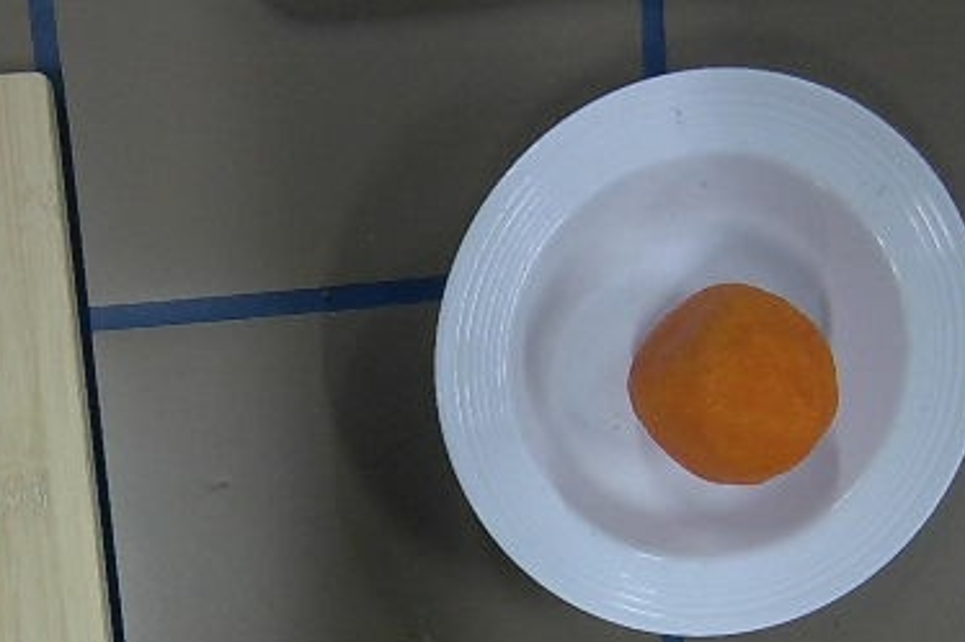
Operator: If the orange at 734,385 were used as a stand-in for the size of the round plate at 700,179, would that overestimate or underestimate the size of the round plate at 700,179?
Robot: underestimate
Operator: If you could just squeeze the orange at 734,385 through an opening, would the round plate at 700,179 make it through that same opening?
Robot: no
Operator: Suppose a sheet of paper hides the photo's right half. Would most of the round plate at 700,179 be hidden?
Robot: yes
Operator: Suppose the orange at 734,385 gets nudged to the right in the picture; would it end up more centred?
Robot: no
